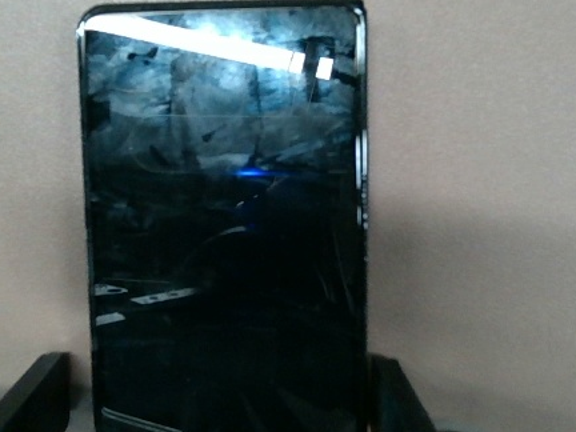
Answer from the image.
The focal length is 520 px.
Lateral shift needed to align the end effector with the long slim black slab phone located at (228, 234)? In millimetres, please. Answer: 3 millimetres to the right.
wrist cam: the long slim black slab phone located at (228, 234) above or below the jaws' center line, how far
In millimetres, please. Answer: 52 millimetres up.
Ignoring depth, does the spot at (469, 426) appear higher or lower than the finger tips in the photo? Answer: Lower.
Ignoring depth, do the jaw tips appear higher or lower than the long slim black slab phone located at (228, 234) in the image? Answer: Lower.
